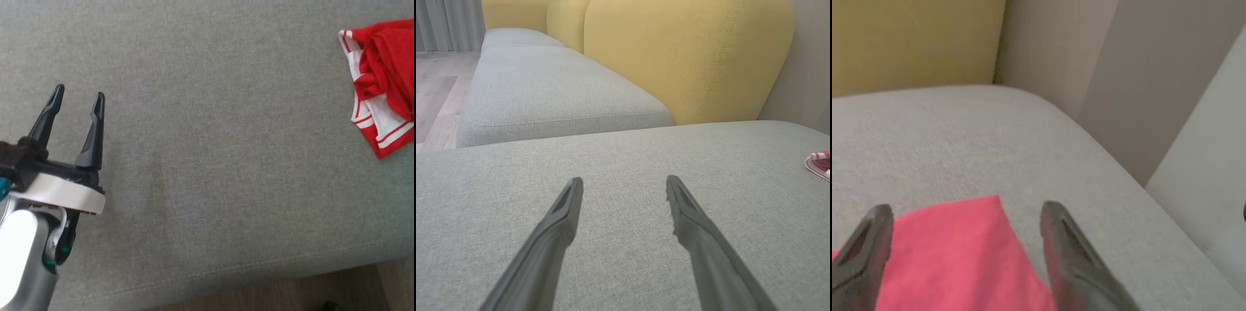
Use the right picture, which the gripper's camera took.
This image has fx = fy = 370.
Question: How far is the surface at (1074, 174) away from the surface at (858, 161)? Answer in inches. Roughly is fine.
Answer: 7 inches or so.

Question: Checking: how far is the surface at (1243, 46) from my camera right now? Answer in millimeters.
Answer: Around 537 millimeters.

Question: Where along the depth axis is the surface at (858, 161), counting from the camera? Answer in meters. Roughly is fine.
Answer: I'd say 0.28 meters.

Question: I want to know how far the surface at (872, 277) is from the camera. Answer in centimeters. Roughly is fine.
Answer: Roughly 8 centimeters.

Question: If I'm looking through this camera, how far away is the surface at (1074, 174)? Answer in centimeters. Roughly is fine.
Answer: 34 centimeters from the camera.

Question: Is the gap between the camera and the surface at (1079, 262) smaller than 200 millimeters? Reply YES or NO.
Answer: YES

